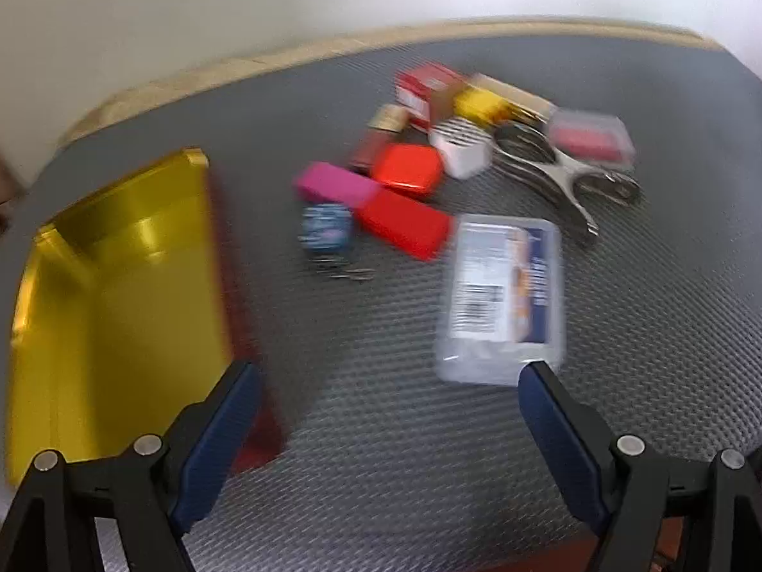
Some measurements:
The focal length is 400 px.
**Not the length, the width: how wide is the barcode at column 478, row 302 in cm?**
2.0 centimetres

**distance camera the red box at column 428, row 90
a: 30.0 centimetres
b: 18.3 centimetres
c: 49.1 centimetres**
a

